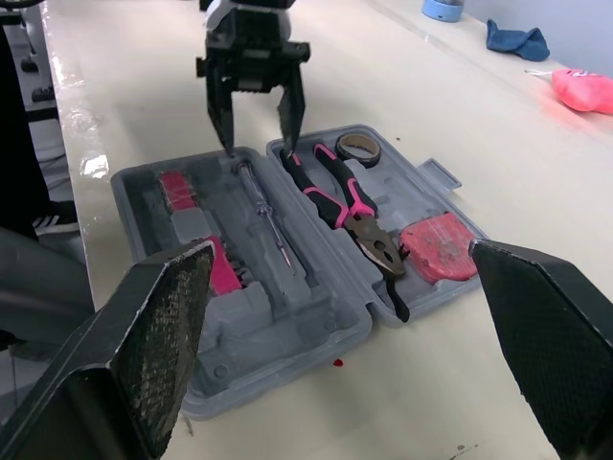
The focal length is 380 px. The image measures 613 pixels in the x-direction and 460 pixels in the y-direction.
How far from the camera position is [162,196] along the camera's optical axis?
28.8 centimetres

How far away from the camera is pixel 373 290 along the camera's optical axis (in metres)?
0.245

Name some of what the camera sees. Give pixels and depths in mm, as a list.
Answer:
- tape roll (359, 148): 359 mm

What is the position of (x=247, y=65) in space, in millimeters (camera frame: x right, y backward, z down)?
(-42, -272, -117)

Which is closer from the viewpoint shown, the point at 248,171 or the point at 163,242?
the point at 163,242

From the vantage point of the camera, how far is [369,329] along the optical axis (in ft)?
0.744

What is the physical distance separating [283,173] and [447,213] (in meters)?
0.138

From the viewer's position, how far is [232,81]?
0.927 feet

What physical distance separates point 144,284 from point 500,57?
0.747 meters

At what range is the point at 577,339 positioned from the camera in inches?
2.47

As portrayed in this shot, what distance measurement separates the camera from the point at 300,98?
0.286 m

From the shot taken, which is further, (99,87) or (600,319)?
(99,87)

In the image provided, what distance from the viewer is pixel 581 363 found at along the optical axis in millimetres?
62

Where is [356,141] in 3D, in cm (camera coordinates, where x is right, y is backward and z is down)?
(4.9, -36.2, -8.4)

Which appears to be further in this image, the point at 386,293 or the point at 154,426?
the point at 386,293

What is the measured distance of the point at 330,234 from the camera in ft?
0.900

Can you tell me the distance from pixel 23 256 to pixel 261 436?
0.309 metres

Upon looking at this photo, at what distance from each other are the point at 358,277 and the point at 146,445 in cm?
19.7
